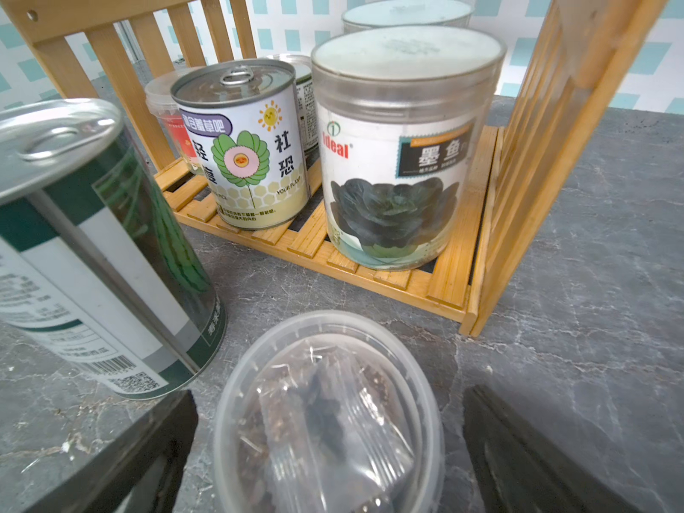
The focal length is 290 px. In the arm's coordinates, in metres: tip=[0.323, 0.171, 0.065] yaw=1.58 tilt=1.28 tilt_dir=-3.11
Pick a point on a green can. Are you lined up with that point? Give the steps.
Green can: at (53, 236)
Spot straight below the gripper: (330, 412)
Gap right in the picture ≈ -0.082 m
Gap up in the picture ≈ 0.031 m
Picture right, in the arm's axes = (cos(yaw), sin(yaw)) = (cos(1.58), sin(1.58)) = (-0.009, 1.000)
Picture up, in the arm's axes = (-sin(yaw), cos(yaw)) = (-1.000, -0.009)
Move = gap right × picture right + gap up × picture up = -0.082 × (-0.009, 1.000) + 0.031 × (-1.000, -0.009) = (-0.030, -0.082) m
Target = tip + move = (0.323, 0.171) + (-0.030, -0.082) = (0.293, 0.089) m
Length of the move = √((-0.030)² + (-0.082)²) = 0.087 m
Lined up (within 0.02 m)? 0.087 ≥ 0.02, so no
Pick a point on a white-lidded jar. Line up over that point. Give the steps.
White-lidded jar: at (404, 82)
Spot straight below the gripper: (330, 412)
Gap right in the picture ≈ 0.032 m
Gap up in the picture ≈ 0.085 m
Picture right, in the arm's axes = (cos(yaw), sin(yaw)) = (cos(1.58), sin(1.58)) = (-0.009, 1.000)
Picture up, in the arm's axes = (-sin(yaw), cos(yaw)) = (-1.000, -0.009)
Move = gap right × picture right + gap up × picture up = 0.032 × (-0.009, 1.000) + 0.085 × (-1.000, -0.009) = (-0.085, 0.031) m
Target = tip + move = (0.323, 0.171) + (-0.085, 0.031) = (0.238, 0.202) m
Length of the move = √((-0.085)² + 0.031²) = 0.090 m
Already lined up (within 0.02 m)? 0.090 ≥ 0.02, so no
